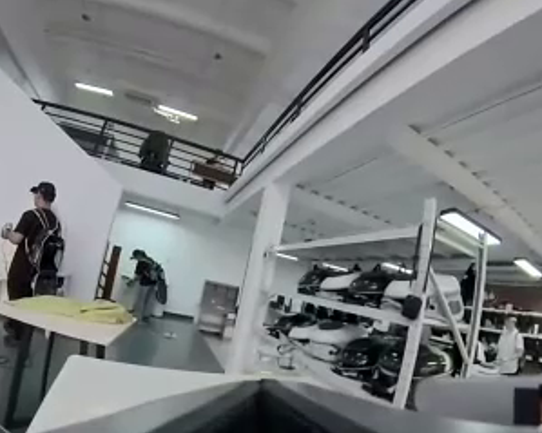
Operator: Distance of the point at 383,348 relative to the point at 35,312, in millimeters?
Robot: around 1859 mm
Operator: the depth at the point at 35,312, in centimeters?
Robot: around 106.6 cm
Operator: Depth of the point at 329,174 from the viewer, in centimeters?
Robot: around 317.0 cm
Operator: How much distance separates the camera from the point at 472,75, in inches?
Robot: around 46.8 in
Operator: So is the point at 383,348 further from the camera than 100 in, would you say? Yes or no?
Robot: no
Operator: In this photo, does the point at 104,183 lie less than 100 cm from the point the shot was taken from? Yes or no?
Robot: no
